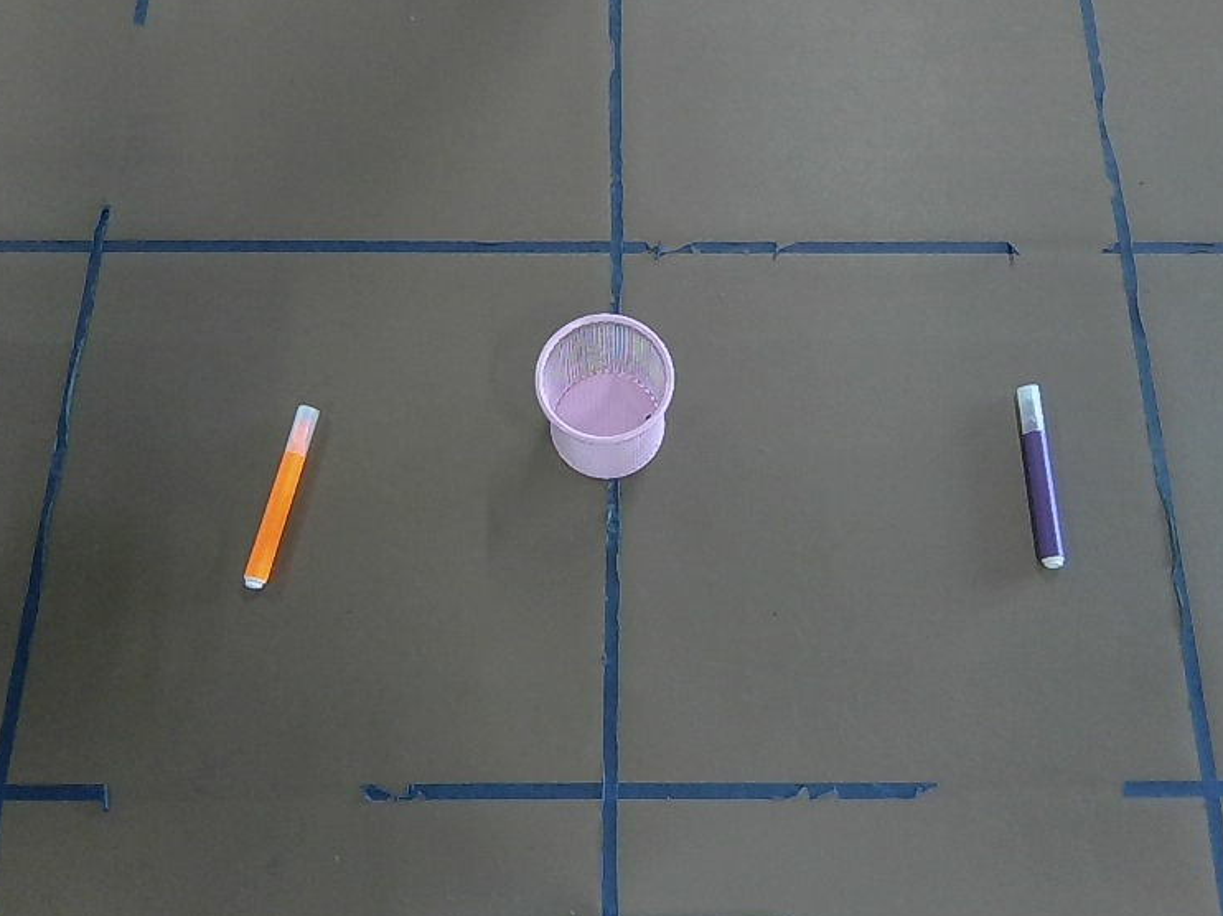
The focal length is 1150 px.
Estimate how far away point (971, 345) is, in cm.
87.0
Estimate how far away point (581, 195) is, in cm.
91.7
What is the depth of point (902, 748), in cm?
76.8
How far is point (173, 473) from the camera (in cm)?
82.9
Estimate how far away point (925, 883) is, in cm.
73.8
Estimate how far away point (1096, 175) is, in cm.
92.8
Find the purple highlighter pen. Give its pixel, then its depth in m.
(1042, 493), 0.826 m
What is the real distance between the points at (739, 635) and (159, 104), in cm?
62.8
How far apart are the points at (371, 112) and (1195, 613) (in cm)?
72.8
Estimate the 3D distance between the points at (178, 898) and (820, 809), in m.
0.415
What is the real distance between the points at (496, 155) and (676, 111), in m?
0.151
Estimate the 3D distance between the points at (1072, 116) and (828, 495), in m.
0.388
